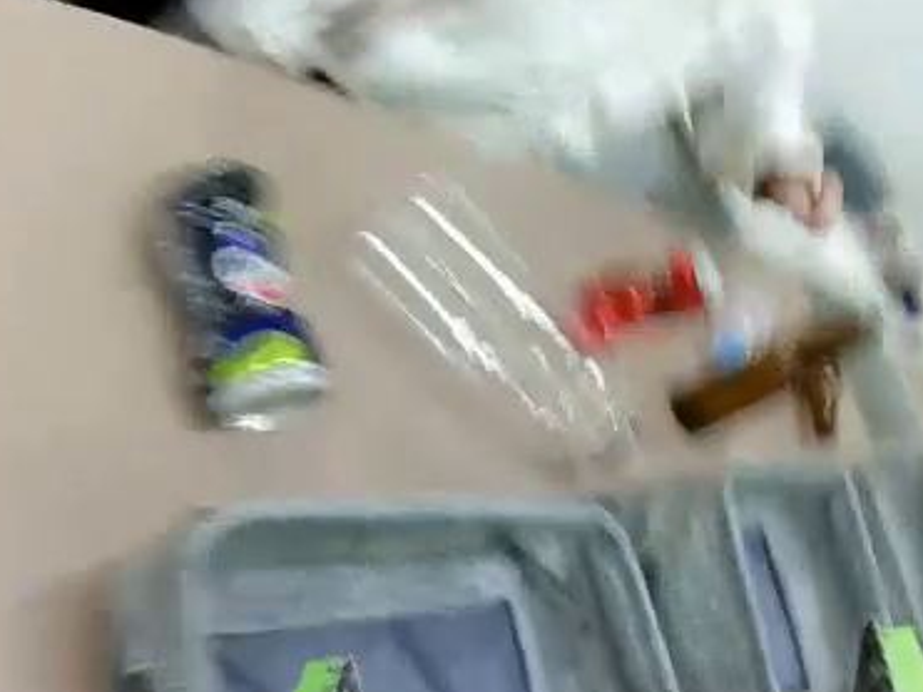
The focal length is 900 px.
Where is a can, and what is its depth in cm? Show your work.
Location: (215, 237)
Edges: (196, 172), (276, 426)
Apparent span = √((276 − 196)² + (426 − 172)²) = 266 px
Real span ≈ 13.5 cm
Distance = focal length × real span ÷ apparent span = 900 × 13.5 ÷ 266 = 45.7 cm
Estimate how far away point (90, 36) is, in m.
0.49
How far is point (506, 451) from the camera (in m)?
0.58
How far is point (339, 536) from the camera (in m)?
0.38
